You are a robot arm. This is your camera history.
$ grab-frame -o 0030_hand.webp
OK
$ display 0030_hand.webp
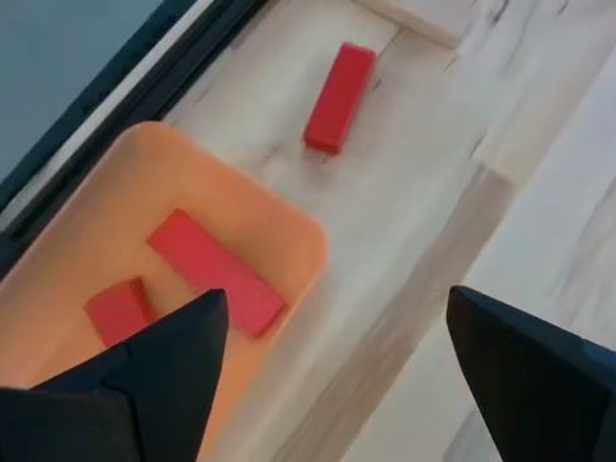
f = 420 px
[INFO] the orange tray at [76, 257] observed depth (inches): 9.2
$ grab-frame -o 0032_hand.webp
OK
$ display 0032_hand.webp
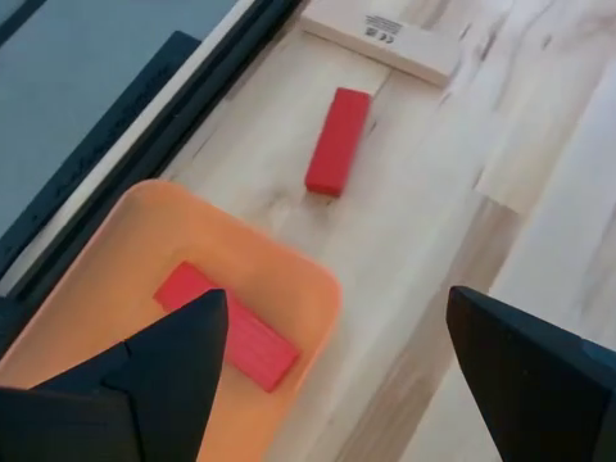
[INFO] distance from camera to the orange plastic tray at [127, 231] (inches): 8.9
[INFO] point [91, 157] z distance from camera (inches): 23.6
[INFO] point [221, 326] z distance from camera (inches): 3.9
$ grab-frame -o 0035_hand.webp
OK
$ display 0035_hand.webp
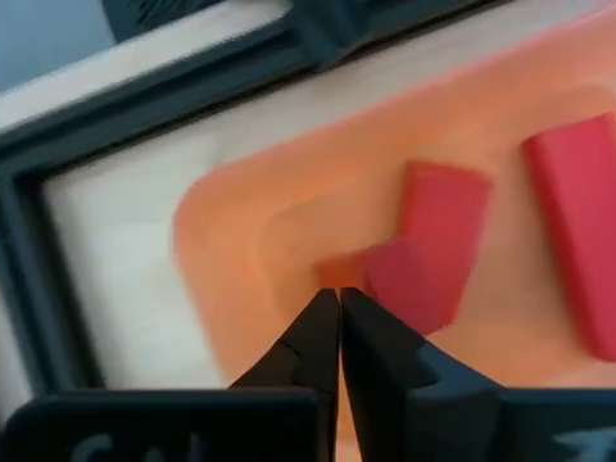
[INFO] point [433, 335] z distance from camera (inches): 6.8
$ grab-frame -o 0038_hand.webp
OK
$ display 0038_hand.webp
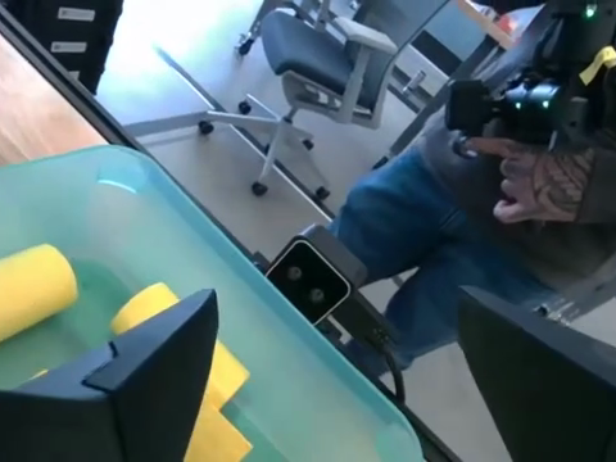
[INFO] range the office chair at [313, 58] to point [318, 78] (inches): 2.8
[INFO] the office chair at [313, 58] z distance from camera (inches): 56.3
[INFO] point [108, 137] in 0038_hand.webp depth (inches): 10.8
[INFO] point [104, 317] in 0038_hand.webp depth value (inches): 7.7
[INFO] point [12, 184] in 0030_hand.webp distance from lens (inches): 11.1
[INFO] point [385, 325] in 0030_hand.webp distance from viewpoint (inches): 9.9
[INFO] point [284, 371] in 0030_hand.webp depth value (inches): 9.7
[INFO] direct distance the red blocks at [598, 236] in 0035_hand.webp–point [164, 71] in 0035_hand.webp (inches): 7.1
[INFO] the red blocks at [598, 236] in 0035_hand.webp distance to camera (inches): 6.2
